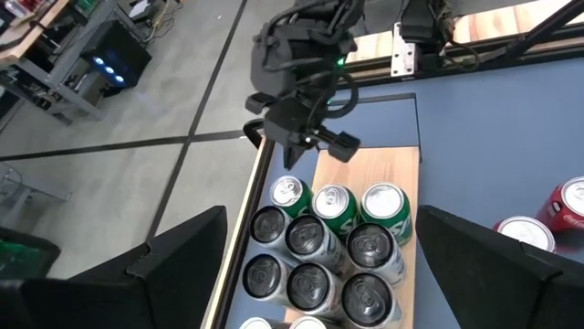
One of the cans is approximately 5.1 cm in width.
